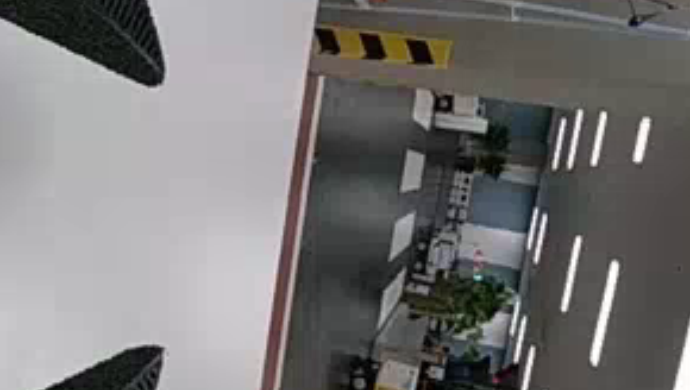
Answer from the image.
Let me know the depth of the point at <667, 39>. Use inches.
I'd estimate 68.6 inches.
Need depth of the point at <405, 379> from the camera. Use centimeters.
Somewhere near 545.8 centimeters.
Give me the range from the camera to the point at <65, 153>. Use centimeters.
Estimated at 27.8 centimeters.
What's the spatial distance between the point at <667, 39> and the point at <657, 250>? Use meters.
Roughly 3.554 meters in a straight line.
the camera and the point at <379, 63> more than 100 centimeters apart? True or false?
true
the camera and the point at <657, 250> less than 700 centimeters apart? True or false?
true
